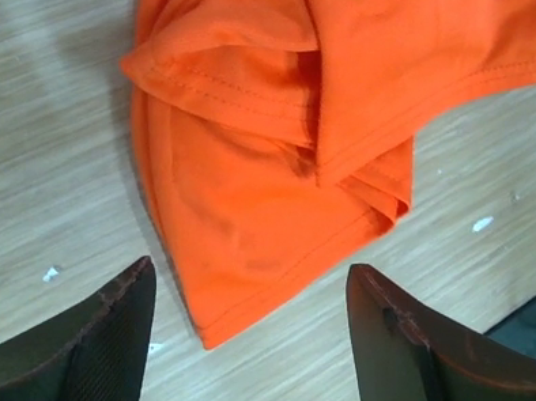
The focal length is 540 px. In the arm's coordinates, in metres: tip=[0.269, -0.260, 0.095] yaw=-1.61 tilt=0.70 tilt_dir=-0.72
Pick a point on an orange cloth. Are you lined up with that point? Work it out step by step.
Orange cloth: at (321, 15)
Spot straight below the gripper: (169, 197)
Error right in the picture ~ 0.049 m
Error up in the picture ~ 0.067 m
Picture right, in the arm's axes = (cos(yaw), sin(yaw)) = (cos(-1.61), sin(-1.61)) = (-0.039, -0.999)
Picture up, in the arm's axes = (-sin(yaw), cos(yaw)) = (0.999, -0.039)
Move = error right * picture right + error up * picture up = 0.049 * (-0.039, -0.999) + 0.067 * (0.999, -0.039) = (0.065, -0.052) m
Goal = tip + move = (0.269, -0.260) + (0.065, -0.052) = (0.334, -0.312) m
Length of the move = sqrt(0.065**2 + (-0.052)**2) = 0.083 m
Lined up (within 0.02 m)? 0.083 >= 0.02, so no
